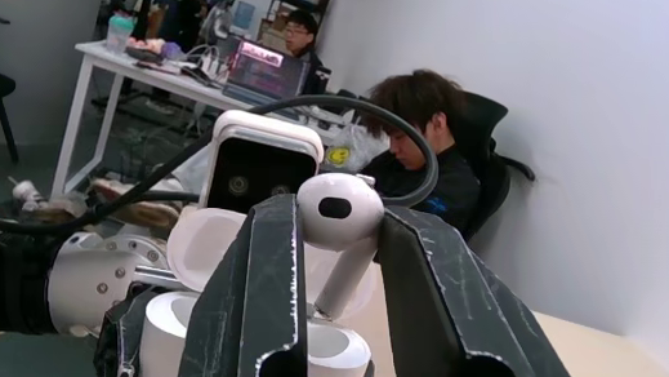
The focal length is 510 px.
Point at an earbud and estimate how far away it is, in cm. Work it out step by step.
Pixel: (340, 207)
Endpoints: (333, 173), (349, 245)
Span in pixels = sqrt((349 - 333)**2 + (245 - 173)**2) = 74 px
True span ~ 1.5 cm
Depth = focal length * true span / span in pixels = 510 * 1.5 / 74 = 10.3 cm
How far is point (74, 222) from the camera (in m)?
0.267
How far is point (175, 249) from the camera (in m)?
0.154
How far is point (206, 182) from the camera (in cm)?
20.9
